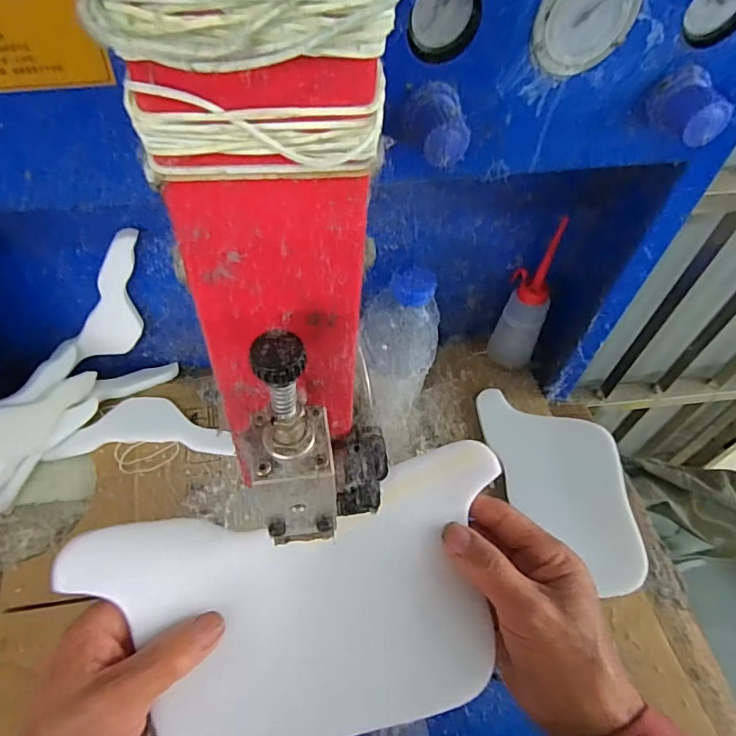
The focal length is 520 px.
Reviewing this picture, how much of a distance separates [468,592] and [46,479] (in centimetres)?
47.3

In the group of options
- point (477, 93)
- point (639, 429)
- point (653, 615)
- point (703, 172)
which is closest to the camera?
point (477, 93)

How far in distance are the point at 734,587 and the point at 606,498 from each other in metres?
0.394

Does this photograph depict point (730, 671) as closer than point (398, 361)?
No

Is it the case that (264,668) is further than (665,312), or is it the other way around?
(665,312)

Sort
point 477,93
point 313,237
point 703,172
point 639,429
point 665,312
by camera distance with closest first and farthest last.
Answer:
point 313,237, point 477,93, point 703,172, point 665,312, point 639,429

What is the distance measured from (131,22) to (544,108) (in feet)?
1.025

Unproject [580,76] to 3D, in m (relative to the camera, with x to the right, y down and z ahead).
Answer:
(0.128, -0.178, 0.347)

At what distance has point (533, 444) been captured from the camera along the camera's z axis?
1.871 feet

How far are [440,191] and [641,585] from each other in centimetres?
41.5

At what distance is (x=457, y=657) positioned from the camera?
293 mm

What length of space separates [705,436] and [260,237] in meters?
1.212

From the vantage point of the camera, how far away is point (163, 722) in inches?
9.63

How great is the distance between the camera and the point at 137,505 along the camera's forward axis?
515 mm

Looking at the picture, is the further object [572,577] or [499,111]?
[499,111]

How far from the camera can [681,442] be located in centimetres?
114.3

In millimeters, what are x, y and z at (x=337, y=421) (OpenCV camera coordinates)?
(-15, 25, 242)

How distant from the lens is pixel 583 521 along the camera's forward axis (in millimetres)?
529

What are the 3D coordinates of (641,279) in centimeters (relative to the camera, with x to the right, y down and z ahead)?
(24.3, -7.9, 50.6)

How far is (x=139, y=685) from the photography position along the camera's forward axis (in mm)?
228

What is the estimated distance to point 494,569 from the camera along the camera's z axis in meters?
0.294

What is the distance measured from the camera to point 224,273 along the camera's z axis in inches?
6.44

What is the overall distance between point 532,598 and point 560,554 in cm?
3.6
